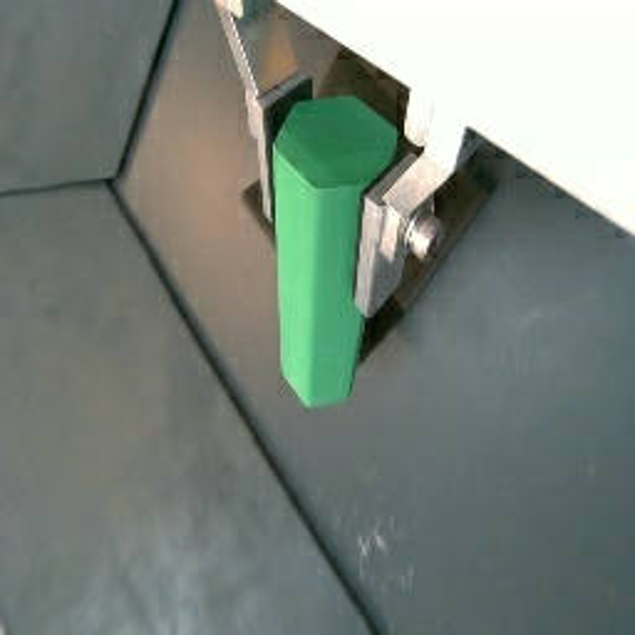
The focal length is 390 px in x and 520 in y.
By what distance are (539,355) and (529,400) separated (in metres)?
0.02

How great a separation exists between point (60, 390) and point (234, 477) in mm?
161

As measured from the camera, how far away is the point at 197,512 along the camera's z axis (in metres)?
0.30

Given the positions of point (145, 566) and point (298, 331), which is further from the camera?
point (145, 566)

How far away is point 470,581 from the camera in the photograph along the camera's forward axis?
251mm

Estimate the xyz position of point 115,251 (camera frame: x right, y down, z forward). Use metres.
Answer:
(-0.188, -0.048, 0.372)

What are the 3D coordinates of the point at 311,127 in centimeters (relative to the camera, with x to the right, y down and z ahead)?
(0.0, -4.6, 12.5)

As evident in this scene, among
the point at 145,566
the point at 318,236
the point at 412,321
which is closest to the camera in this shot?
the point at 318,236

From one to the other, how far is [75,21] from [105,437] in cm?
26.3

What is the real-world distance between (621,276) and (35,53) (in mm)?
445

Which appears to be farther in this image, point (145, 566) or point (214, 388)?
point (214, 388)

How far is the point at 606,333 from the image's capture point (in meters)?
0.20

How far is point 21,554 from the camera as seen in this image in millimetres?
292

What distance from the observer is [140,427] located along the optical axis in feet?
1.05

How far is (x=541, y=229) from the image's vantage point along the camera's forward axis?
21.0cm

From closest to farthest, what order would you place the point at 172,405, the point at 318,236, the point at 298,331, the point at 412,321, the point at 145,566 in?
1. the point at 318,236
2. the point at 298,331
3. the point at 412,321
4. the point at 145,566
5. the point at 172,405

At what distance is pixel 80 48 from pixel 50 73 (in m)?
0.03

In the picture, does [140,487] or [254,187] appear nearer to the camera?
[254,187]

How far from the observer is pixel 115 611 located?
11.10 inches

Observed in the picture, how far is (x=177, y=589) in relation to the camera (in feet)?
0.94

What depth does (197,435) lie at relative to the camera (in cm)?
32.1

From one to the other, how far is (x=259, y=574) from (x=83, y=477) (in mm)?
153

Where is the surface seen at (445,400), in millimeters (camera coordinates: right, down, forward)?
(86, 40, 247)
